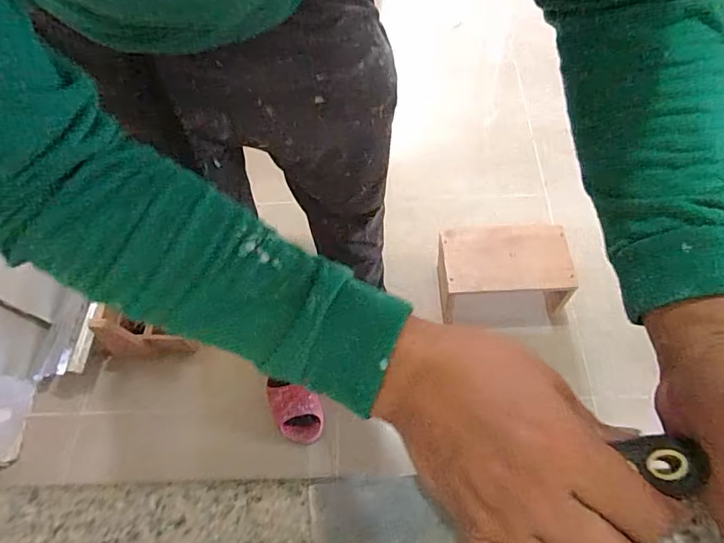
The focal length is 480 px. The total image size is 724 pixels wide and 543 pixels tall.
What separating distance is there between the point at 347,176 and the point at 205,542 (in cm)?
57.7

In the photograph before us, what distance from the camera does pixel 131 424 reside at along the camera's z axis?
1.266 meters

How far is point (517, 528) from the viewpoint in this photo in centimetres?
20.3

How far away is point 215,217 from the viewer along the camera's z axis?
27.2 cm

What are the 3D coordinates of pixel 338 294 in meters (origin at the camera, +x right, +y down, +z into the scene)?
(-0.012, 0.012, 0.259)

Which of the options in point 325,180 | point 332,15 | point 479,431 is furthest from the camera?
point 325,180

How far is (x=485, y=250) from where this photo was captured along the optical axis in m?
1.148

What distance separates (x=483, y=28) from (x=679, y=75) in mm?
1936

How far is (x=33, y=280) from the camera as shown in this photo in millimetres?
1205

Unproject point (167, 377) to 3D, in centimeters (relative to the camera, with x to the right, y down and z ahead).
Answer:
(-53.3, 29.4, 136.3)

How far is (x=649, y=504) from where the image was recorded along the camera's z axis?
0.193 metres

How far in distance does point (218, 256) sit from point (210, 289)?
0.019 meters

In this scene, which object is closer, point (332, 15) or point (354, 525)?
point (354, 525)

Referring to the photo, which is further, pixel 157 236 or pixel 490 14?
pixel 490 14

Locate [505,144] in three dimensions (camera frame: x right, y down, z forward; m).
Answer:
(0.487, -0.429, 1.598)

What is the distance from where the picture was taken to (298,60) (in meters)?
0.578

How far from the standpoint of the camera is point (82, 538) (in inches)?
10.45

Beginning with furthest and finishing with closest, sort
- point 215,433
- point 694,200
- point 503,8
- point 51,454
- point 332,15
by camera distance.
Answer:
point 503,8 → point 215,433 → point 51,454 → point 332,15 → point 694,200

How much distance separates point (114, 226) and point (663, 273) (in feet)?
0.973

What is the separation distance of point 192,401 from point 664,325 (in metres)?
1.321

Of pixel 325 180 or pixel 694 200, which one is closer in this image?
pixel 694 200

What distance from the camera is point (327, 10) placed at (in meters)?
0.544

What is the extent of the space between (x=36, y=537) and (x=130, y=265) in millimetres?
154
